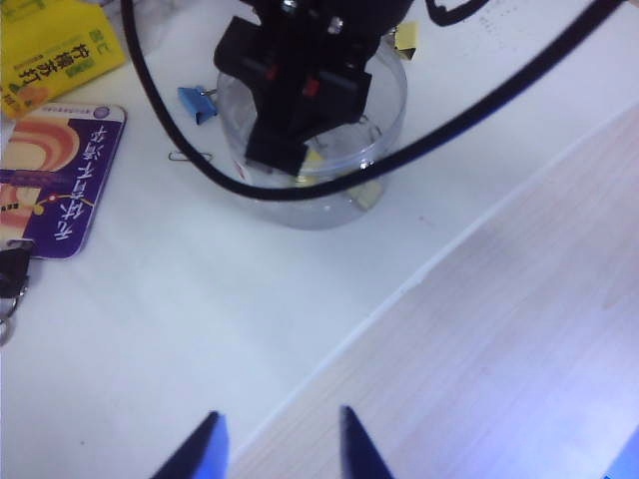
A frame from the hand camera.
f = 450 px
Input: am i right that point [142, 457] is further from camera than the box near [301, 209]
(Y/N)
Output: N
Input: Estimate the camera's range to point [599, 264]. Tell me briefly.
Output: 33 centimeters from the camera.
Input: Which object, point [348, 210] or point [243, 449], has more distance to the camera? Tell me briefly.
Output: Point [348, 210], by depth.
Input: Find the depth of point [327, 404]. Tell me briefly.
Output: About 29 centimeters from the camera.
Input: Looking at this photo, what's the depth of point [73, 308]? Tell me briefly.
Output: Close to 25 centimeters.
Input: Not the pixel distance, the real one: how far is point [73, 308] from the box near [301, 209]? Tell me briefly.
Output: They're about 14 centimeters apart.
